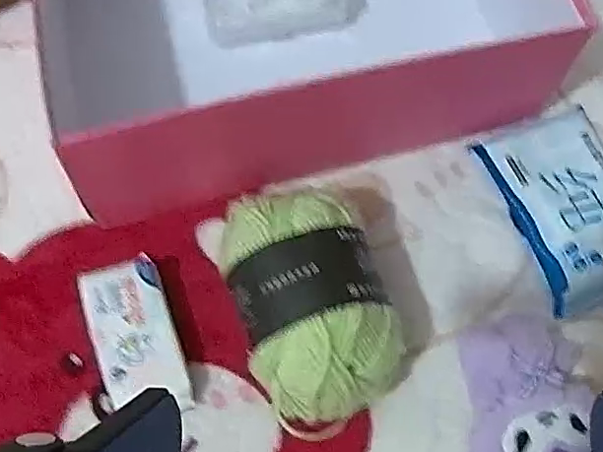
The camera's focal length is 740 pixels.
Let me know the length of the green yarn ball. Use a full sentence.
The physical length of the green yarn ball comes to roughly 4.7 inches.
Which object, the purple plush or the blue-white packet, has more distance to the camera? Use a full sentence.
Of the pair the purple plush and the blue-white packet, the one farther out is the blue-white packet.
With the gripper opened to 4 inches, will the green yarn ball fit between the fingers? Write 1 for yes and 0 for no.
1
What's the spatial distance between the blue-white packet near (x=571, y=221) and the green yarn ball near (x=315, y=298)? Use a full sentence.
Taking depth into account, the blue-white packet and the green yarn ball are 6.6 inches apart.
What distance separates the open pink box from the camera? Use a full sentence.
The depth of the open pink box is 15.0 inches.
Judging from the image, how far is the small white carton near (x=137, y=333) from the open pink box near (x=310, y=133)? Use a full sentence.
The direct distance between the small white carton and the open pink box works out to 5.4 inches.
